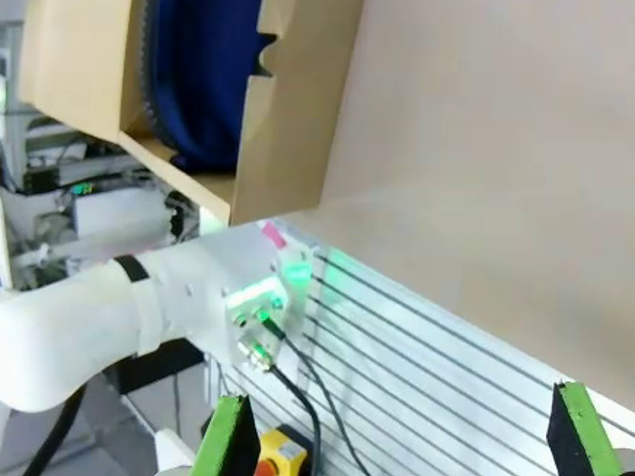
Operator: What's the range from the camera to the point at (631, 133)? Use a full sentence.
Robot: In camera coordinates, the point at (631, 133) has a depth of 24.0 centimeters.
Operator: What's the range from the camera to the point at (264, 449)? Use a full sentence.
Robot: In camera coordinates, the point at (264, 449) has a depth of 73.1 centimeters.
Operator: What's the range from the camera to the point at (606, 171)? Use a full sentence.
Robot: In camera coordinates, the point at (606, 171) has a depth of 25.5 centimeters.
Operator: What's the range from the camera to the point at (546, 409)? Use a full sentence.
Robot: In camera coordinates, the point at (546, 409) has a depth of 45.5 centimeters.
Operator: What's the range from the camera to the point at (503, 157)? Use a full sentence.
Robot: In camera coordinates, the point at (503, 157) has a depth of 29.9 centimeters.
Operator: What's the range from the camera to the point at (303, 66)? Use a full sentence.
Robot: In camera coordinates, the point at (303, 66) has a depth of 33.5 centimeters.
